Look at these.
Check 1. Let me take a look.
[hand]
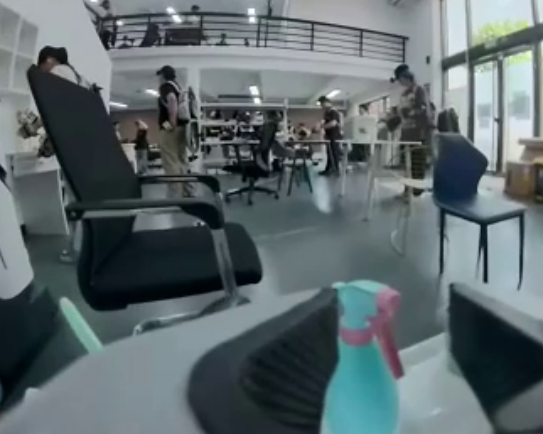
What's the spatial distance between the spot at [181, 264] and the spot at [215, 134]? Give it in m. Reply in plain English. About 4.96 meters, straight-line.
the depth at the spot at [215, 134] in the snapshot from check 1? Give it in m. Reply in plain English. Its depth is about 5.32 meters.
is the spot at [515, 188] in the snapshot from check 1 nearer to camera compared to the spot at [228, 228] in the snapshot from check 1 No
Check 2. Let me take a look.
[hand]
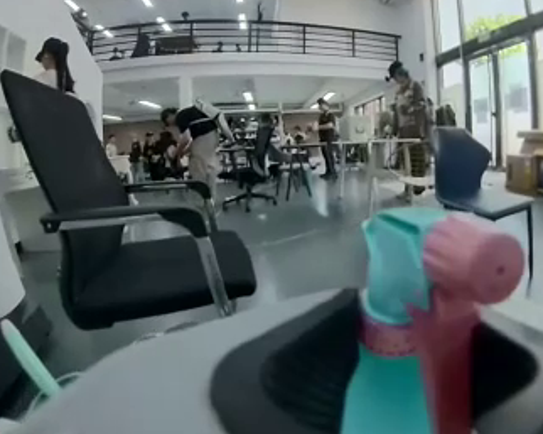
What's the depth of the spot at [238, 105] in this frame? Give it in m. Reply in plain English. Maybe 6.78 meters.
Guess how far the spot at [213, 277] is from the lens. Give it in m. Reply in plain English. About 0.63 meters.
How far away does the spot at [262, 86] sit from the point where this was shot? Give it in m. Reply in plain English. Approximately 5.62 meters.
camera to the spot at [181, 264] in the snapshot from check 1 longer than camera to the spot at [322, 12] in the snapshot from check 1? No
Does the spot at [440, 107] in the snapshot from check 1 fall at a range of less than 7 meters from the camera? Yes
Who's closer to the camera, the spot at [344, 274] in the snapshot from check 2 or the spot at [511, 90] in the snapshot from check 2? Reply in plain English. The spot at [344, 274] in the snapshot from check 2, I think.
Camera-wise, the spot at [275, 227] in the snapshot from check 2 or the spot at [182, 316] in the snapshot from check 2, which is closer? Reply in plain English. The spot at [182, 316] in the snapshot from check 2 is nearer the lens.
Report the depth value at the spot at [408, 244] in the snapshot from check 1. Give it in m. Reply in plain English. Around 1.60 meters.
